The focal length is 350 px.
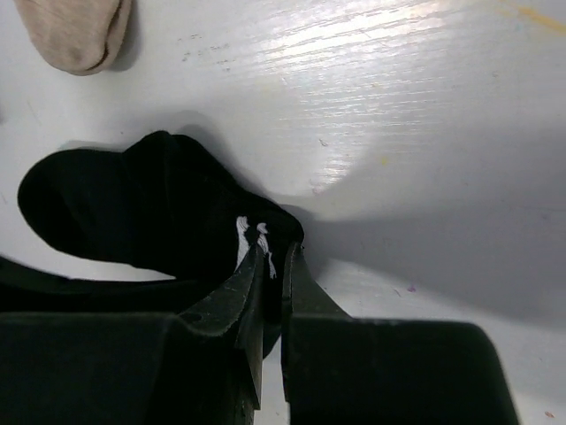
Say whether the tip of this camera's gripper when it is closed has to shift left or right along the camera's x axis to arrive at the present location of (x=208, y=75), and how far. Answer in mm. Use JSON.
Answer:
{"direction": "left", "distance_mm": 29}

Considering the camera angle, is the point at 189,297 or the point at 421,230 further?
the point at 189,297

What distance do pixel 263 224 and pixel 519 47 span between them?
104 mm

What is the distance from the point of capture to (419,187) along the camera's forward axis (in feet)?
0.391

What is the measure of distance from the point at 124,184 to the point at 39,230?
0.111m

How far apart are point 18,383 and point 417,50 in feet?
0.371

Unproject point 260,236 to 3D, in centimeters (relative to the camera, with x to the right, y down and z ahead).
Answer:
(-1.2, 1.1, 14.4)

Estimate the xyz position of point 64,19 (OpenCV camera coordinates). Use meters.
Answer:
(-0.109, -0.092, 0.165)

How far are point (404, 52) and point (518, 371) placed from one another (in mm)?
122

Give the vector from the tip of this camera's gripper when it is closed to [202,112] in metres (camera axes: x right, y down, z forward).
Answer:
(-0.034, -0.063, 0.008)

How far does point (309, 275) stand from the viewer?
0.348 ft

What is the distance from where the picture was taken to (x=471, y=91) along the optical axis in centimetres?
9.9

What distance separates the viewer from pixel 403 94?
0.358ft

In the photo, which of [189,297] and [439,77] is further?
[189,297]

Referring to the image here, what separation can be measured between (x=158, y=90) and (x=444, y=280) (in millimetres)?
151

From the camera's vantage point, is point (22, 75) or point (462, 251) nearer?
point (462, 251)

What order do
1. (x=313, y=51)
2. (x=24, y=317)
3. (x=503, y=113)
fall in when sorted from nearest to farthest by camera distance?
(x=24, y=317) → (x=503, y=113) → (x=313, y=51)

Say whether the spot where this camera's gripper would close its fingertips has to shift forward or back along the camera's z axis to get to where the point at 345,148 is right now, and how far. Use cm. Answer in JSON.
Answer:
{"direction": "back", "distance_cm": 2.2}

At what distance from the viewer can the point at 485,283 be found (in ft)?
0.398

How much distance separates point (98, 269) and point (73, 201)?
3.60 inches

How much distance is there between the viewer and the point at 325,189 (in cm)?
14.0

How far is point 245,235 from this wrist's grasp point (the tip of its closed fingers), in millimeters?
16

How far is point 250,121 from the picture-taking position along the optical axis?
0.145 m

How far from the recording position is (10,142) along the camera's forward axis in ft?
0.930

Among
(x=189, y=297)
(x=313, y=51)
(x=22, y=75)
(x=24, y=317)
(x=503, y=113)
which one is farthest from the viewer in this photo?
(x=22, y=75)

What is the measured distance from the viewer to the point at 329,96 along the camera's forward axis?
0.401ft

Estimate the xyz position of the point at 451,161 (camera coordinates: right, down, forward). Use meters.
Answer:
(0.051, -0.016, 0.110)
